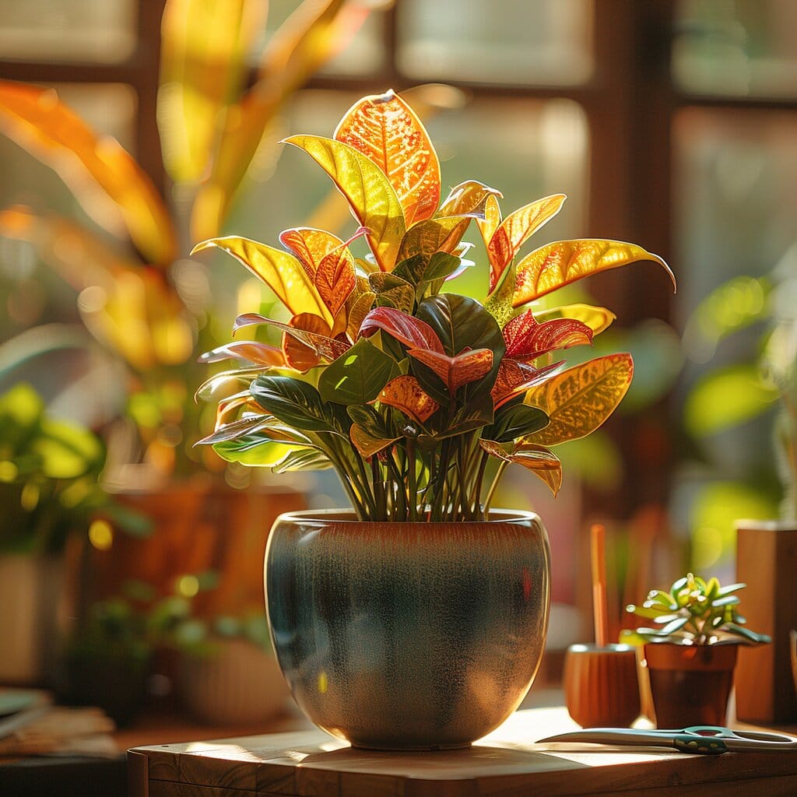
Operator: From where the camera stands, is the wooden dowel or the potted plant at pixel (410,436) closer?
Robot: potted plant
Operator: Identify whichever of the wooden cup and the glazed ceramic pot at pixel (409,623) lies farther from the camera.
Robot: wooden cup
Operator: please estimate depth for the pot rim at pixel (352,519)
I need it in centimetres. Leave out the unit.
Robot: 129
